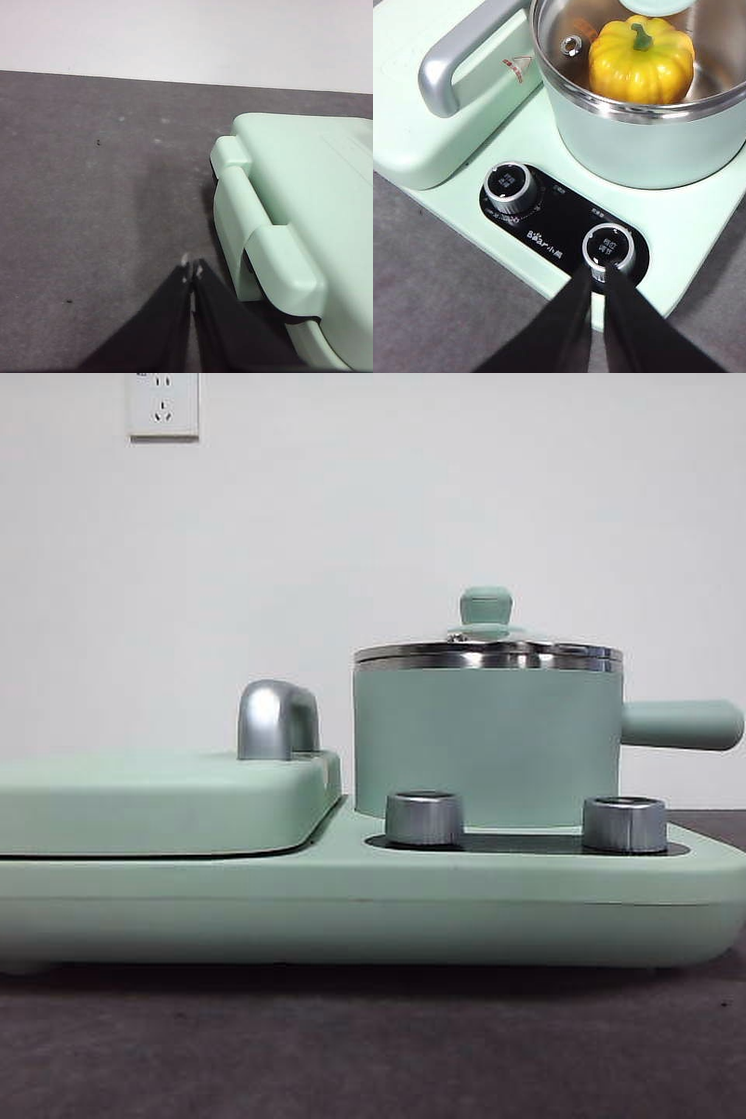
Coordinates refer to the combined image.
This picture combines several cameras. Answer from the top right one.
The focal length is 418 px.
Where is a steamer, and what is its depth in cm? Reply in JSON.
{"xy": [663, 145], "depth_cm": 25.0}
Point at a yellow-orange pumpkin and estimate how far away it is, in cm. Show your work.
Pixel: (642, 60)
Endpoints: (588, 54), (692, 64)
Size in pixels = √((692 - 588)² + (64 - 54)²) = 104 px
Physical size ≈ 7.5 cm
Depth = focal length · physical size / size in pixels = 418 · 7.5 / 104 = 30.1 cm
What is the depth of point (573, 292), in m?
0.101
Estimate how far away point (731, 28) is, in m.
0.291
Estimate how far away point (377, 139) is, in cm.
30.1
